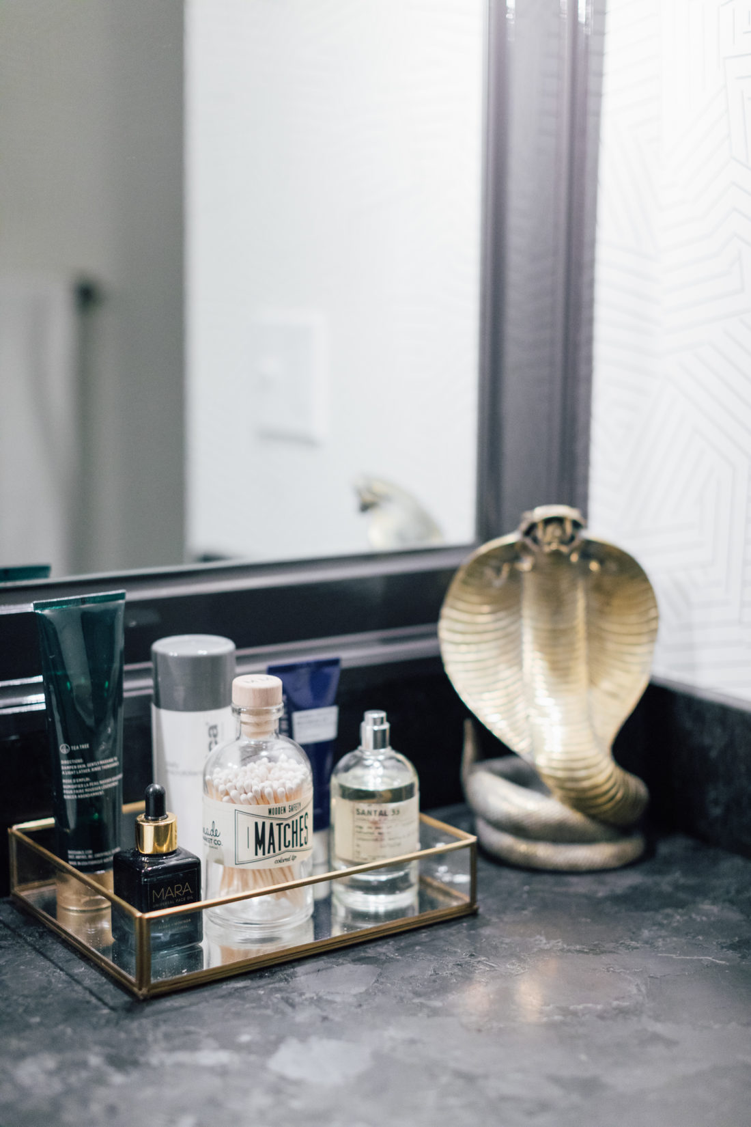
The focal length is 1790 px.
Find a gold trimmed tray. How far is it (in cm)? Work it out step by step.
Position in the image: (218, 955)
Edges: (18, 904), (474, 901)
Size in pixels = √((474 - 18)² + (904 - 901)²) = 456 px
Real size ≈ 25.5 cm
Depth = focal length · real size / size in pixels = 1790 · 25.5 / 456 = 100.1 cm
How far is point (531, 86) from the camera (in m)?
1.212
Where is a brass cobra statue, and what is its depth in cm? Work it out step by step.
Position in the image: (551, 688)
Edges: (544, 508), (561, 867)
Size in pixels = √((561 - 544)² + (867 - 508)²) = 359 px
Real size ≈ 22.7 cm
Depth = focal length · real size / size in pixels = 1790 · 22.7 / 359 = 113.2 cm
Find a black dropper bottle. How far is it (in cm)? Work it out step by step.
Position in the image: (158, 877)
Edges: (150, 785), (163, 949)
Size in pixels = √((163 - 150)² + (949 - 785)²) = 165 px
Real size ≈ 8.8 cm
Depth = focal length · real size / size in pixels = 1790 · 8.8 / 165 = 95.5 cm
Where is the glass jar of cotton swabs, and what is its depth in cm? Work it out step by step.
Position in the image: (257, 821)
Edges: (257, 942), (259, 674)
Size in pixels = √((259 - 257)² + (942 - 674)²) = 268 px
Real size ≈ 14.6 cm
Depth = focal length · real size / size in pixels = 1790 · 14.6 / 268 = 97.5 cm
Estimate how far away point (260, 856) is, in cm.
97.0
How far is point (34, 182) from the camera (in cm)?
105.9
